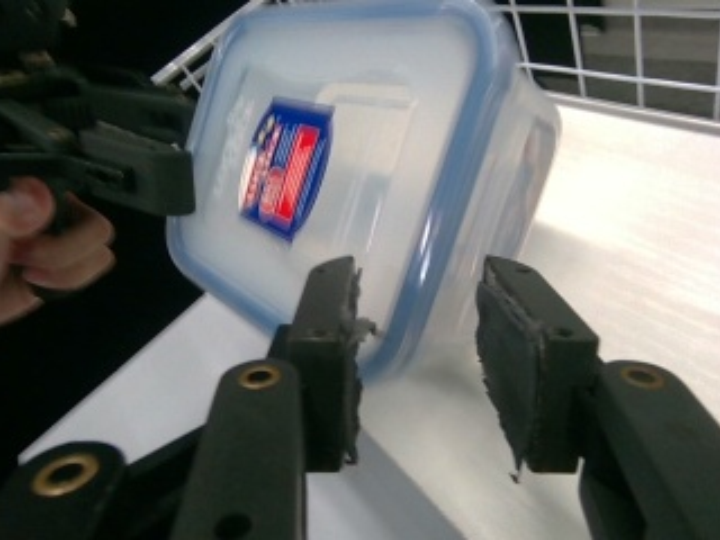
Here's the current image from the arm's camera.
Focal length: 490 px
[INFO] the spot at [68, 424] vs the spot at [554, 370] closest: the spot at [554, 370]
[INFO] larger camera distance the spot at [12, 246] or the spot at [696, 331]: the spot at [696, 331]
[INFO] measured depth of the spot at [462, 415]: 331 mm
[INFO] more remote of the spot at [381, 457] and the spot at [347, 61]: the spot at [381, 457]
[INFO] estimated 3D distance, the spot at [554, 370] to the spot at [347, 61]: 110 mm
